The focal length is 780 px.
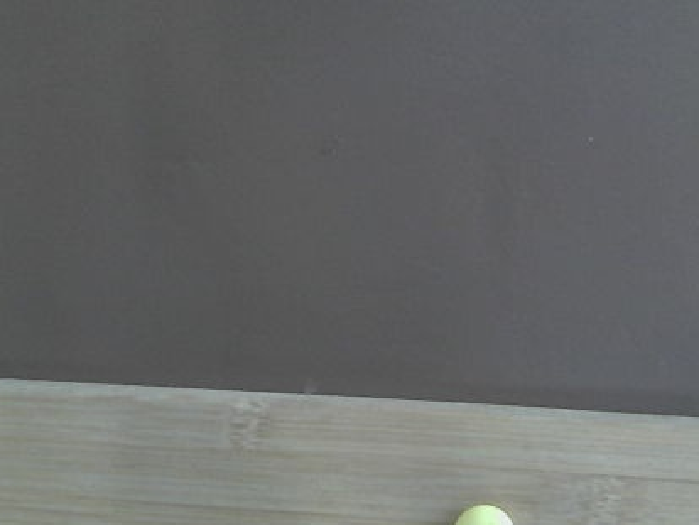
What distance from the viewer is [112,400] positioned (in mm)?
302

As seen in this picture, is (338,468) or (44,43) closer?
(338,468)

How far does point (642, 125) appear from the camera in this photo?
28.9cm

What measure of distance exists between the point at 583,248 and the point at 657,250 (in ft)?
0.090

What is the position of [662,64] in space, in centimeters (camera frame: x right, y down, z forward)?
(11.6, -7.3, 28.8)

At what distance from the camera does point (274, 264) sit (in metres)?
0.308

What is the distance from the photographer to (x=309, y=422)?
29.1 centimetres

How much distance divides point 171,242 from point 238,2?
0.097 meters

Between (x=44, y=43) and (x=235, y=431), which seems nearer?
(x=235, y=431)

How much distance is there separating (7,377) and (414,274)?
17.2cm

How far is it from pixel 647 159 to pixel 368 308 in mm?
119

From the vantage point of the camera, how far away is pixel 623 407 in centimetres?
29.1

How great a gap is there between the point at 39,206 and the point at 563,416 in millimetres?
221

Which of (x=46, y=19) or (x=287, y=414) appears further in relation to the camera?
(x=46, y=19)

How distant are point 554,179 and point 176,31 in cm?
15.7

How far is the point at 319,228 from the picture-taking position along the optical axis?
306mm

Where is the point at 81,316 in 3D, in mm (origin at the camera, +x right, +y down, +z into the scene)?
(-108, 22, 319)

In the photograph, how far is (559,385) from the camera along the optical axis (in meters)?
0.294

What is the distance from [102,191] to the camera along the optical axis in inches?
12.47

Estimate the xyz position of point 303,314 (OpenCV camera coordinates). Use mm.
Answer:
(-18, 21, 307)

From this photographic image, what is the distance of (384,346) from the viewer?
30.3 centimetres
